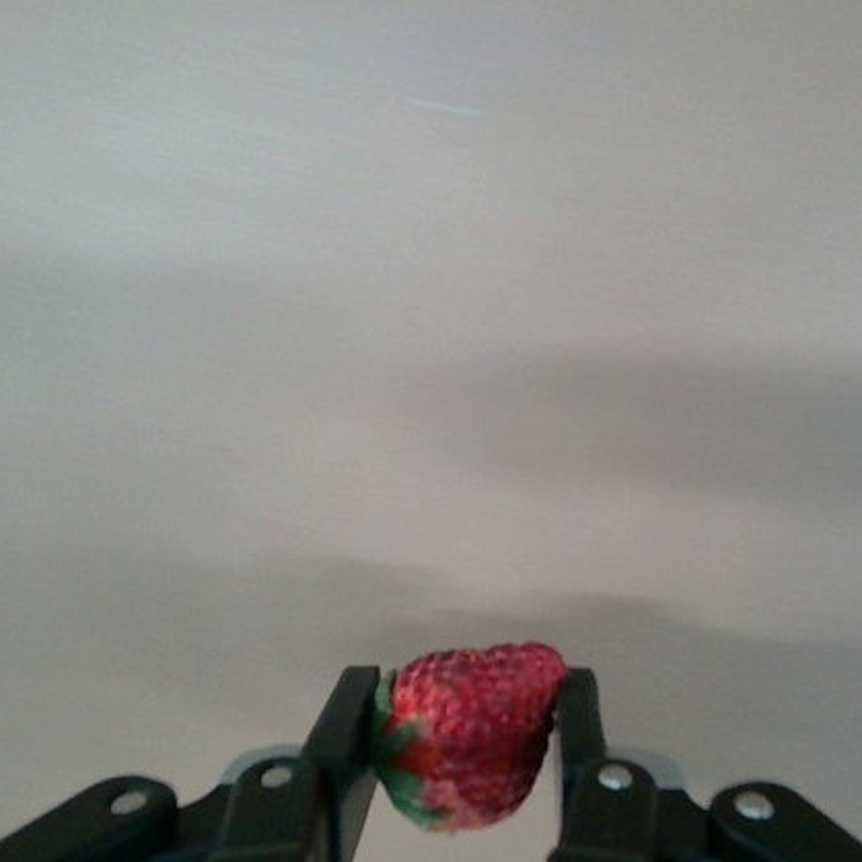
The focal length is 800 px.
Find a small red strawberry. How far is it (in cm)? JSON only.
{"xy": [465, 719], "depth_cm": 13.8}
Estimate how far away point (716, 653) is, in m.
0.203
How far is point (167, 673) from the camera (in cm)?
21.2
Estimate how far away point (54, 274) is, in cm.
19.2
